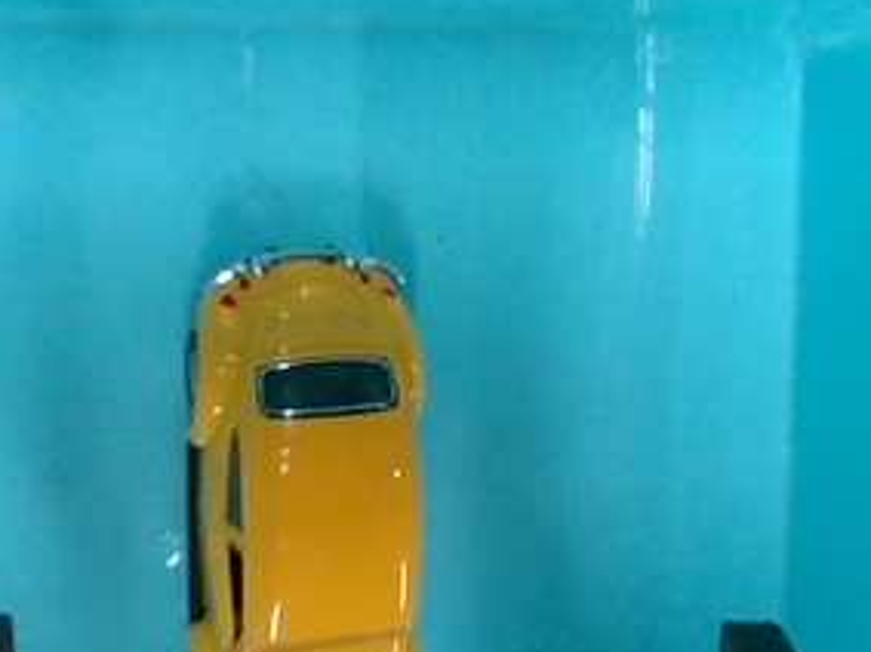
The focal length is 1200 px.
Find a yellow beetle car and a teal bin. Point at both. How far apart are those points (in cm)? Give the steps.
Yellow beetle car: at (303, 358), depth ≈ 21.3 cm
Teal bin: at (789, 226), depth ≈ 28.7 cm
Difference in the image plane ≈ 11.0 cm
Depth difference = 28.7 − 21.3 = 7.4 cm
Distance = √(difference in the image plane² + depth difference²) = √(11.0² + 7.4²) = 13.3 cm
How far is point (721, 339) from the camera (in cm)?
28.5
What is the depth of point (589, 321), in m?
0.27
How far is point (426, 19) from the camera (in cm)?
24.9
